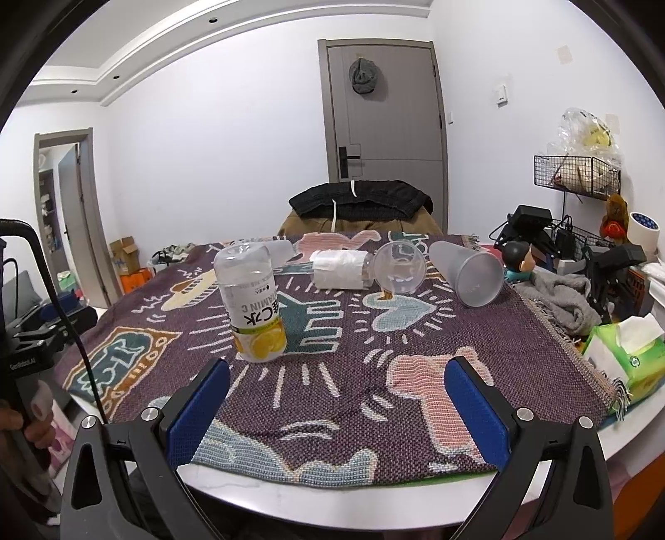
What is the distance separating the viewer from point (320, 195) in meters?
0.864

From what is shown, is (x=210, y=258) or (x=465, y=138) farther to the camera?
(x=465, y=138)

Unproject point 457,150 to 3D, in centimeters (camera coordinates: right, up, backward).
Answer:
(81.3, 91.2, -141.1)

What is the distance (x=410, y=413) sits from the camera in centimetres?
20.4

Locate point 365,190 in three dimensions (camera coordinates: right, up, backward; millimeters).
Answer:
(102, 331, -844)

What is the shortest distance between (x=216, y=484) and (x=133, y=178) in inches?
108.45

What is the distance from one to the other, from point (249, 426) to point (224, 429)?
0.088ft

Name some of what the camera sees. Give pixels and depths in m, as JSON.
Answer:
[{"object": "table", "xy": [332, 503], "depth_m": 0.136}]

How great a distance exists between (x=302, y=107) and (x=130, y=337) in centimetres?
183.9

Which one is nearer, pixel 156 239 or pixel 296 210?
pixel 296 210

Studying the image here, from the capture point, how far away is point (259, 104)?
1519 millimetres

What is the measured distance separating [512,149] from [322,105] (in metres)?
1.328

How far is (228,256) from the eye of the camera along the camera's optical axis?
238mm

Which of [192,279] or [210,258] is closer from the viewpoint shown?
[192,279]

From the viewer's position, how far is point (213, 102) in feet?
4.894

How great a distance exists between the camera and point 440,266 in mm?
439

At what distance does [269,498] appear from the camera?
0.139m

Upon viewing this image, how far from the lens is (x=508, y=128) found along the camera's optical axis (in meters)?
0.779
